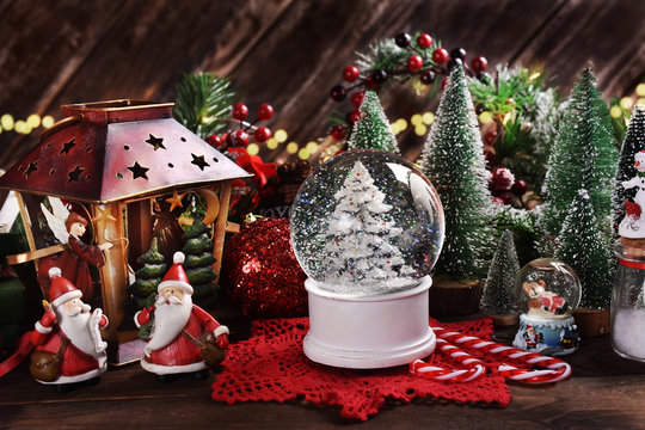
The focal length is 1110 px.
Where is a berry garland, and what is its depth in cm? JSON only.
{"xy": [398, 68], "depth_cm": 103.1}
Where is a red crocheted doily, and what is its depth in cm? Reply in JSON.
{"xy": [332, 385], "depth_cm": 71.9}
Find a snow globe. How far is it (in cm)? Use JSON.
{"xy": [368, 259], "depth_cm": 75.1}
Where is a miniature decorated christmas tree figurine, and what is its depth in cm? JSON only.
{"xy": [460, 183], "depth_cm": 85.4}
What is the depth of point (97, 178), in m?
0.73
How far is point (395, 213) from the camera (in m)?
0.77
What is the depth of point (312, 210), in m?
0.77
